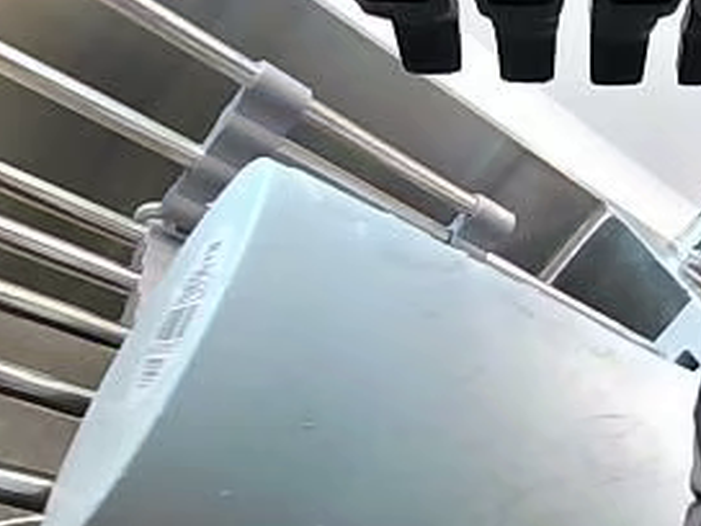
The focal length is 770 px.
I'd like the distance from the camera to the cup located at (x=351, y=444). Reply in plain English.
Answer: Roughly 12.7 cm from the viewpoint.
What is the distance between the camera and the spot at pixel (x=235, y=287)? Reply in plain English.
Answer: About 12.8 cm from the camera.
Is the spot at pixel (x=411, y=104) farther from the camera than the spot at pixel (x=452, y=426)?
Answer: yep
